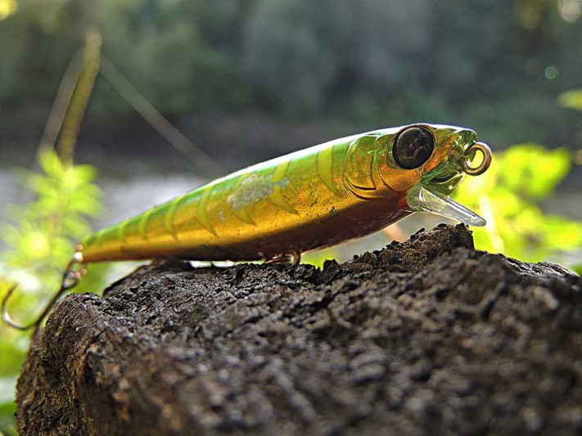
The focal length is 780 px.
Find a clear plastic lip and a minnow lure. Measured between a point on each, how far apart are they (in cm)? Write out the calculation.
Clear plastic lip: pixel (441, 206), depth ≈ 14.1 cm
Minnow lure: pixel (296, 202), depth ≈ 14.9 cm
Difference across the image ≈ 2.6 cm
Depth difference = 14.9 − 14.1 = 0.8 cm
Straight-line distance = √(difference across the image² + depth difference²) = √(2.6² + 0.8²) = 2.7 cm
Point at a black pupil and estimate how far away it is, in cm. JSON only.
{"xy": [412, 147], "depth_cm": 14.2}
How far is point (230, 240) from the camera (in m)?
0.161
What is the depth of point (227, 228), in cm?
15.9
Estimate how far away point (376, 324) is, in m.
0.118
